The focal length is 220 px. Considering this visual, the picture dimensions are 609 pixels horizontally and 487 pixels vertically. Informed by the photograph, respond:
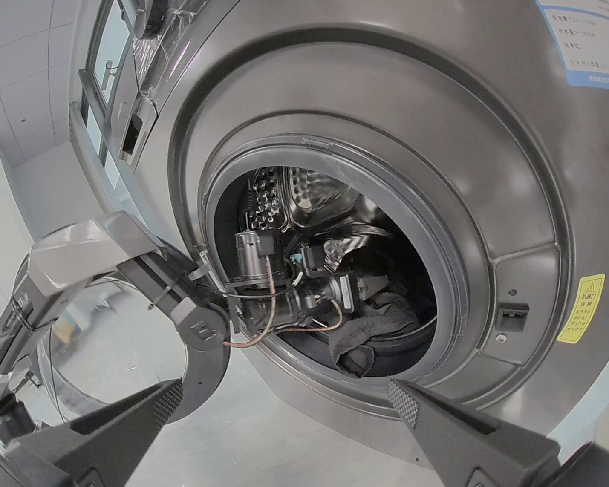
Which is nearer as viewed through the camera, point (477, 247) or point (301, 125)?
point (477, 247)

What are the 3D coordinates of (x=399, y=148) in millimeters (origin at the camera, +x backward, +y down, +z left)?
(-121, -56, -55)

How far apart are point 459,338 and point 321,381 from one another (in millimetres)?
252

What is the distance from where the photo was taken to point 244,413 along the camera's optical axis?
1.829 ft

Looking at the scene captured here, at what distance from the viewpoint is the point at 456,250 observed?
0.126m

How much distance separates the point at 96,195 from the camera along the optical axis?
239.6cm

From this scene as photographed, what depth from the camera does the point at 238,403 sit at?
601 mm

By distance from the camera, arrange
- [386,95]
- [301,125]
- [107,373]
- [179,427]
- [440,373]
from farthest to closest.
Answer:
[179,427]
[107,373]
[440,373]
[301,125]
[386,95]

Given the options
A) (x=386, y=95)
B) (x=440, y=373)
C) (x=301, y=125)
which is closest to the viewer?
(x=386, y=95)

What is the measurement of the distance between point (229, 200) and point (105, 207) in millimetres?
3559

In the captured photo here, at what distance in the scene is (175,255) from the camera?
321 mm

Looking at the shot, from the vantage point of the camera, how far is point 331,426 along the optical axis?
433 millimetres

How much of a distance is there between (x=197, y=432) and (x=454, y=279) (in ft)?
2.738

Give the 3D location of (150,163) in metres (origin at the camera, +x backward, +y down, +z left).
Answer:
(-0.274, -0.125, 0.221)

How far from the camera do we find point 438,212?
124 mm

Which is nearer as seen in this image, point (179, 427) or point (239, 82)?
point (239, 82)

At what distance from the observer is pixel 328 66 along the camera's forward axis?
112 mm

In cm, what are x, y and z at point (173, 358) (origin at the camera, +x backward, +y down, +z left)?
(-32.9, 20.8, 23.9)

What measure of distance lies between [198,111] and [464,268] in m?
0.252

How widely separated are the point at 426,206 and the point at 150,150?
1.084 ft

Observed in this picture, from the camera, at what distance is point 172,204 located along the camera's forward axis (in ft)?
0.983

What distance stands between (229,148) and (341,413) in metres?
0.462

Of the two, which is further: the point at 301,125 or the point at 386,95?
the point at 301,125
